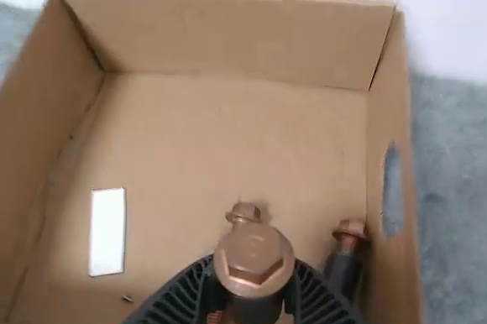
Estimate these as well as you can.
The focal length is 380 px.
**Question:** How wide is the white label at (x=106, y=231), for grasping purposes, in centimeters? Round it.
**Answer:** 2 centimeters.

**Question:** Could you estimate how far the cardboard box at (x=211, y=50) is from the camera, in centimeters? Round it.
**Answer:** 25 centimeters.

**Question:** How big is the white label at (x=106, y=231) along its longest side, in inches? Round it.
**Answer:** 2 inches.

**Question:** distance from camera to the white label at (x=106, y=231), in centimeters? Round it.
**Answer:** 22 centimeters.

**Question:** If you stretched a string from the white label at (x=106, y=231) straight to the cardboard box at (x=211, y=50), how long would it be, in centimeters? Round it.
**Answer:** 13 centimeters.

